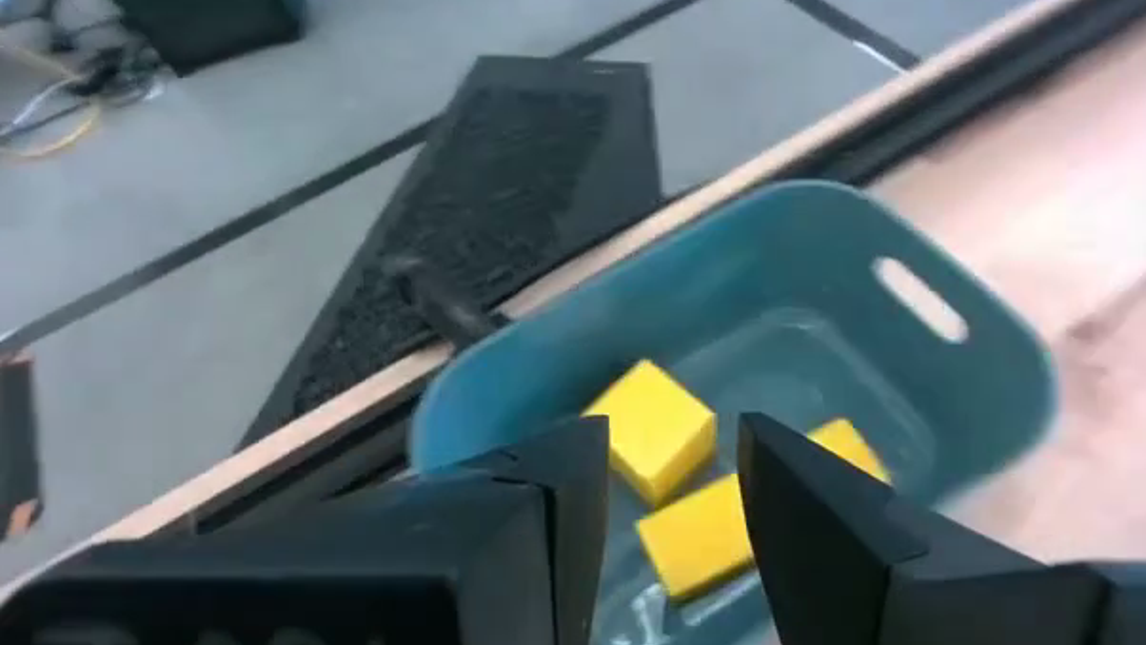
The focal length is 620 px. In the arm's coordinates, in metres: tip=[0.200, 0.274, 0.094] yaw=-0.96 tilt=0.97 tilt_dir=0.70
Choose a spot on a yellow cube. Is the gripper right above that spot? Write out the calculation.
Yellow cube: pixel (652, 429)
Spot straight below the gripper: (689, 573)
Offset right in the picture ~ -0.009 m
Offset up in the picture ~ 0.038 m
Picture right, in the arm's axes = (cos(yaw), sin(yaw)) = (cos(-0.96), sin(-0.96)) = (0.574, -0.819)
Picture up, in the arm's axes = (-sin(yaw), cos(yaw)) = (0.819, 0.574)
Move = offset right * picture right + offset up * picture up = -0.009 * (0.574, -0.819) + 0.038 * (0.819, 0.574) = (0.026, 0.029) m
Goal = tip + move = (0.200, 0.274) + (0.026, 0.029) = (0.226, 0.303) m
Distance to move = sqrt(0.026**2 + 0.029**2) = 0.039 m
Lined up (within 0.02 m)? 0.039 >= 0.02, so no
